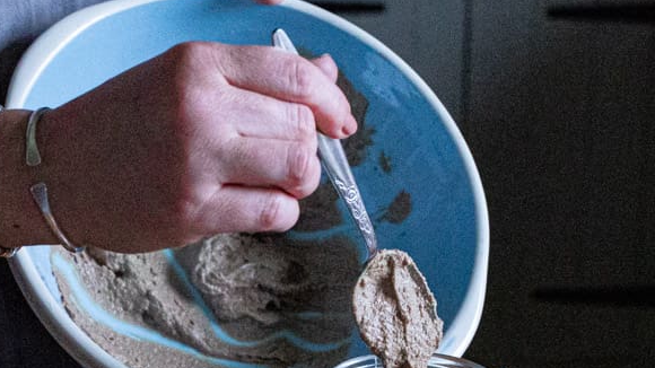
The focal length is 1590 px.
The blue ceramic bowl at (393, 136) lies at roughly 0.907 metres from the camera.
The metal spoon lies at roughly 0.827 metres from the camera.
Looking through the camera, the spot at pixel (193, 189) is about 0.696 metres away.
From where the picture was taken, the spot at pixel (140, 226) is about 0.708 metres away.
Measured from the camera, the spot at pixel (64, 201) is 0.706 metres away.
